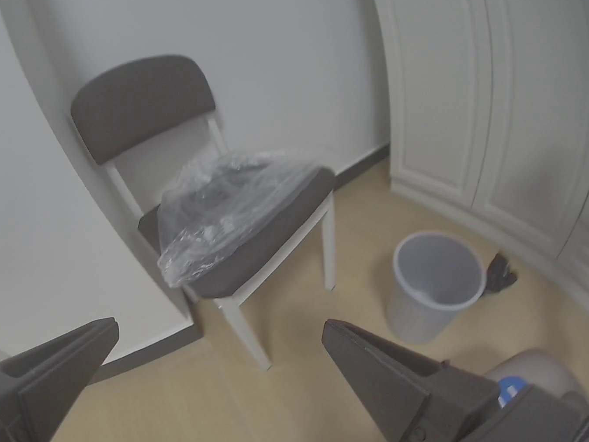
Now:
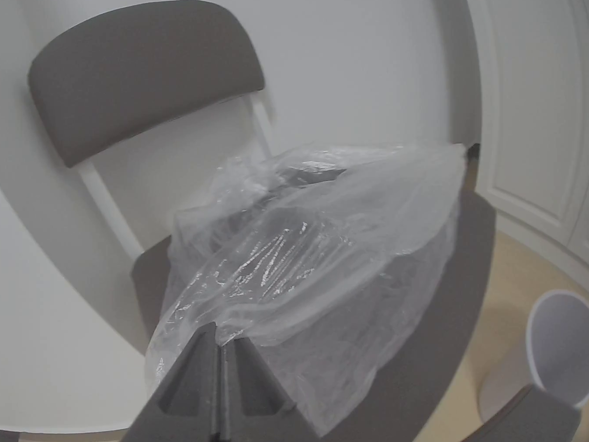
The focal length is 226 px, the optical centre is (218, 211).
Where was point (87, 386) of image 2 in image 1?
[108, 308]
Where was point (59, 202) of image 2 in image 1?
[98, 185]
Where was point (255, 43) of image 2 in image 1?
[210, 77]
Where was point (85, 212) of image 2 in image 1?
[109, 192]
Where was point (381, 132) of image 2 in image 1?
[306, 131]
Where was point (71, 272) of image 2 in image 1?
[111, 221]
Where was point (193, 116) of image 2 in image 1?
[169, 129]
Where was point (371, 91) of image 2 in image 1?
[297, 102]
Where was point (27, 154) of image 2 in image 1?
[81, 159]
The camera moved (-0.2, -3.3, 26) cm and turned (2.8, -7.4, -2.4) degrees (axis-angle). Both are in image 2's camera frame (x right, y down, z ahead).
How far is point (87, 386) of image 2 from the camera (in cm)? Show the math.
In image 1: (108, 308)
Lens distortion: too large to triangulate
Depth by eye ≈ 30.2 cm
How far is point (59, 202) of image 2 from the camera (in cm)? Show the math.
In image 1: (98, 185)
Lens distortion: too large to triangulate
Depth by eye ≈ 25.8 cm
